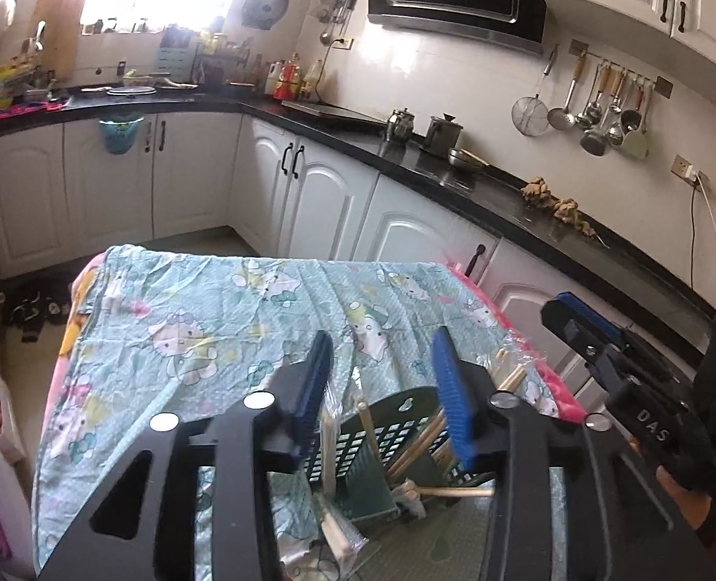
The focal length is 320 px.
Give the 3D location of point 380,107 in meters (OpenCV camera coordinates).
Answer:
(0.099, -0.895, 1.401)

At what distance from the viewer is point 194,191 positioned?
1309 mm

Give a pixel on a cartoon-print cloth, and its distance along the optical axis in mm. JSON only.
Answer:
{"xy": [210, 318], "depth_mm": 436}

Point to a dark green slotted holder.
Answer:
(377, 444)

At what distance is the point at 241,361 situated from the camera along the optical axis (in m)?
0.398

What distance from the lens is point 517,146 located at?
1058mm

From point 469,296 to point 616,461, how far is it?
0.645 metres

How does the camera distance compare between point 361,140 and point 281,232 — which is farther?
point 281,232

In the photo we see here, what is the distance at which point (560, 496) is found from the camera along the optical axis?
0.312 metres

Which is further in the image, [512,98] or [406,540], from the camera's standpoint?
[512,98]

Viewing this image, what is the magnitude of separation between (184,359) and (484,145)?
49.76 inches

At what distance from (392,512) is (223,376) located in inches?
10.32

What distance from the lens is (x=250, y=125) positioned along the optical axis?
48.60 inches

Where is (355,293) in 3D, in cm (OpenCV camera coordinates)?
(-0.4, 0.5, 58.2)

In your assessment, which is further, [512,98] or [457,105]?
[457,105]

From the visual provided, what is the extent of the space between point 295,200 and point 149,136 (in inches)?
26.95

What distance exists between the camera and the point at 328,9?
1.380 m

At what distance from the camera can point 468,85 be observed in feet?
3.588

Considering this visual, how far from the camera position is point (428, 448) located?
0.250m
